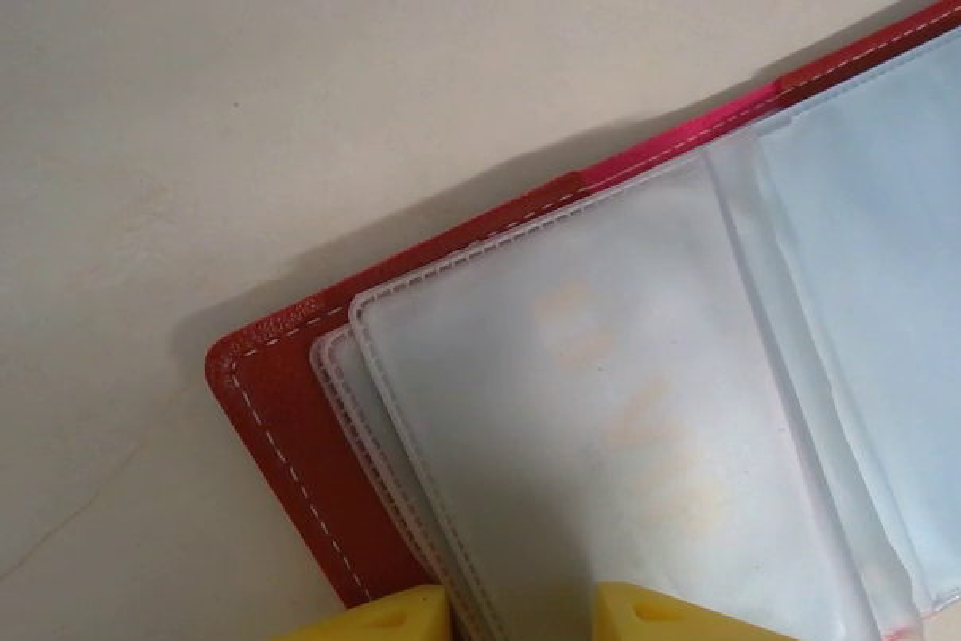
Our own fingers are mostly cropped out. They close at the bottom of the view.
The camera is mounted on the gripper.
- What is the current distance between the fingertips and the red cover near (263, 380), in centimetres? A rough figure will do.
= 5
